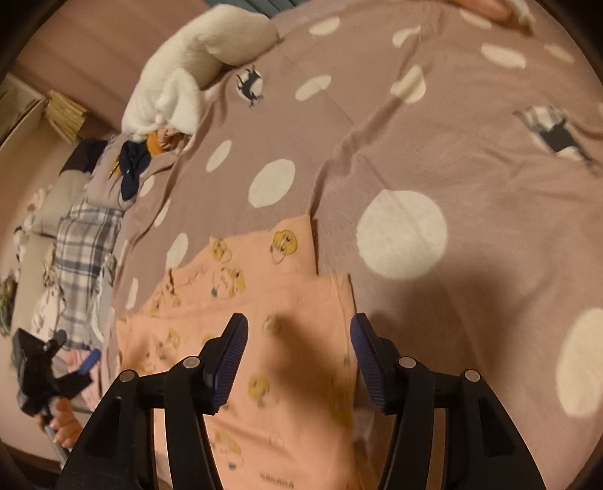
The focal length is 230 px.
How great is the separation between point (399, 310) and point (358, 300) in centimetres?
2.9

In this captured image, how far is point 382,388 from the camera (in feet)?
0.221

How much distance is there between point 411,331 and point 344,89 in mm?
298

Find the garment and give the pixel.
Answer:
(263,323)

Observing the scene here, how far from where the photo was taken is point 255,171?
28.2 cm

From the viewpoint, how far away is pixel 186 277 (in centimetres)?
27.4

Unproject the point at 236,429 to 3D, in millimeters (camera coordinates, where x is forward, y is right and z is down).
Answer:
(128, -46, 121)

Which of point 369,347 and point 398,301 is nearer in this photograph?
point 369,347

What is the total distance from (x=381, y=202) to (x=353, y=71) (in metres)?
0.248

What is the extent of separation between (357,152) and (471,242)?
128mm

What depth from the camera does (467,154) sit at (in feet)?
0.440

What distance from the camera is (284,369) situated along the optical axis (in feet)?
0.450

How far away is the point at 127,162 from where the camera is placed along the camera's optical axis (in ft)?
1.796

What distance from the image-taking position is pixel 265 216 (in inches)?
9.34

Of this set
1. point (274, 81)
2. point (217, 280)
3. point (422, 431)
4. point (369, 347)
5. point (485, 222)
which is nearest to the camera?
point (422, 431)

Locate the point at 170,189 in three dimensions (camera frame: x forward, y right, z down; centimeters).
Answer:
(45.4, -29.8, -15.7)

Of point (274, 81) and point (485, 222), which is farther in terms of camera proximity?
point (274, 81)

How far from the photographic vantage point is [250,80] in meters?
0.362

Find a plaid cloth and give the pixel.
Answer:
(83, 256)
